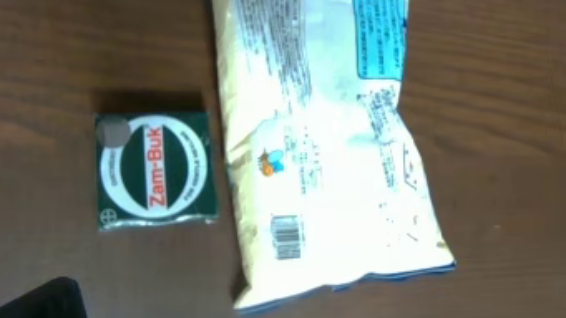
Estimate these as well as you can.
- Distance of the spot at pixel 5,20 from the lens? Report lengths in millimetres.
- Depth: 315 mm.
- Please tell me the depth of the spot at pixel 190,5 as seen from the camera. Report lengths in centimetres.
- 34.1 cm.
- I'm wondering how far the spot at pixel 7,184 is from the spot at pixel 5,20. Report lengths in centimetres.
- approx 9.3 cm
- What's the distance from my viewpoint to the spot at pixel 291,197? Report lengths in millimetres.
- Roughly 310 mm from the viewpoint.
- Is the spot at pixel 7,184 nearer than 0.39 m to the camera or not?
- Yes.
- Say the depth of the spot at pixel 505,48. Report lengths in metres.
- The spot at pixel 505,48 sits about 0.398 m away.
